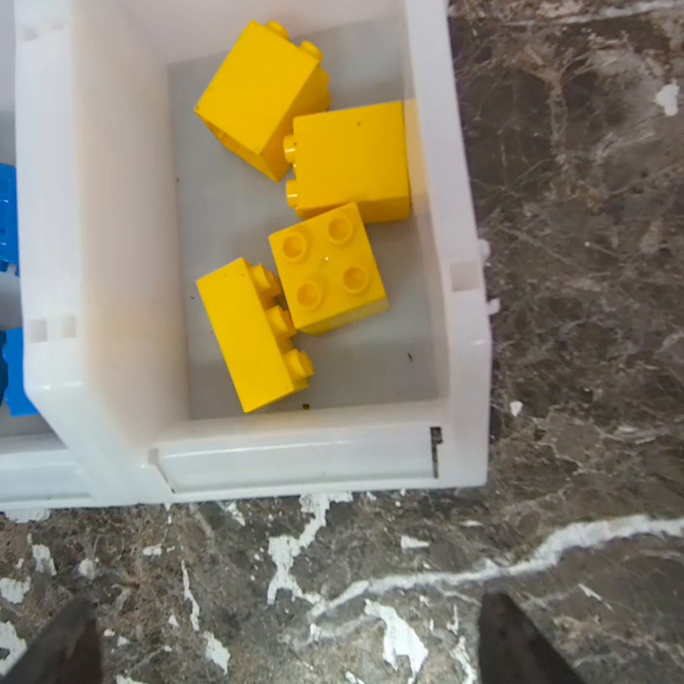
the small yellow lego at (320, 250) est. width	1.2 inches
